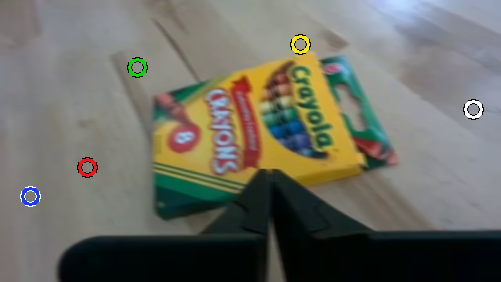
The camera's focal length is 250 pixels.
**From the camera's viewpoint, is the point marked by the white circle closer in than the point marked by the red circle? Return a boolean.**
True

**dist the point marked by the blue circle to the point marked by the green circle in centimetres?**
Best guess: 10.4 cm.

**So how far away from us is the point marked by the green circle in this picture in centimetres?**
I'd estimate 18.1 cm.

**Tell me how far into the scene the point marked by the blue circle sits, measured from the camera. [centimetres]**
I'd estimate 14.8 cm.

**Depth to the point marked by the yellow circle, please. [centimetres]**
Looks like 16.0 cm.

